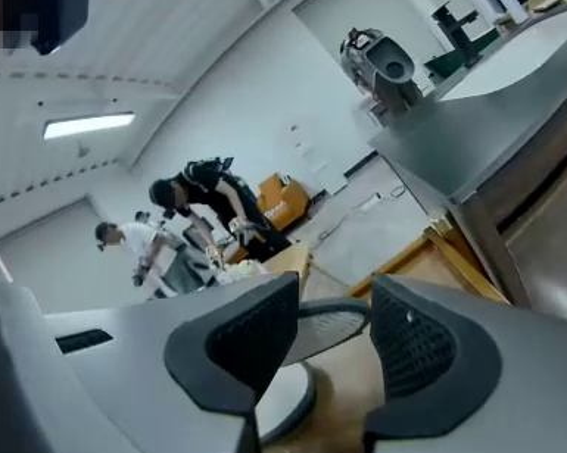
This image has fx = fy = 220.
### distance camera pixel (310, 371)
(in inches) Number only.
11.0

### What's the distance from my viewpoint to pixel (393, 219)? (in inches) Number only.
59.8

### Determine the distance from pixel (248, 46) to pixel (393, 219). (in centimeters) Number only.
306.2

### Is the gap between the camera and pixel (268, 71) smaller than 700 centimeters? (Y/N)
Y

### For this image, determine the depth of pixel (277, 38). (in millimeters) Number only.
2435

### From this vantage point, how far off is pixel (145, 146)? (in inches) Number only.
144.2

